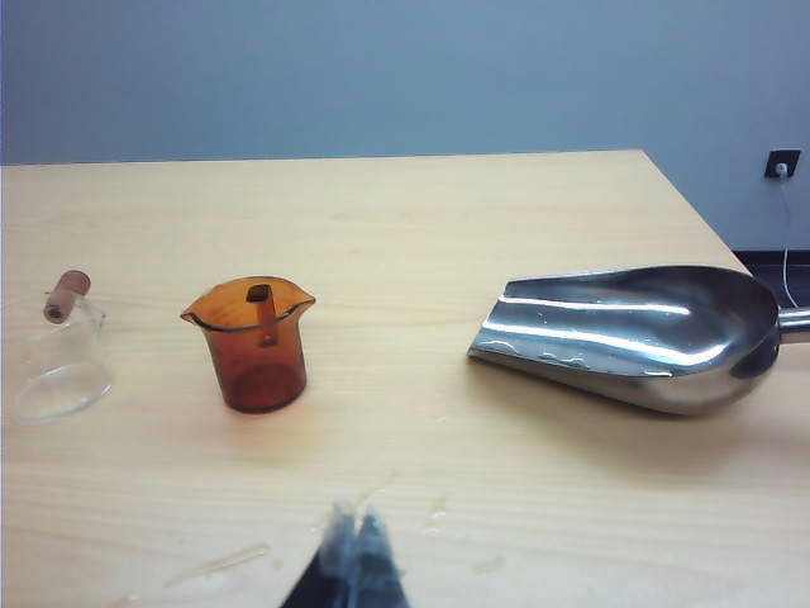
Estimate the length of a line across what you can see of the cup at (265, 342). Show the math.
Actual size ~ 7.9 cm
Edge pixels: (233, 280), (295, 399)
Apparent size = sqrt((295 - 233)**2 + (399 - 280)**2) = 134 px
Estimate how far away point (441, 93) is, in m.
1.721
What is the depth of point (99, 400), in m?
0.348
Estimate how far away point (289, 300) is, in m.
0.336
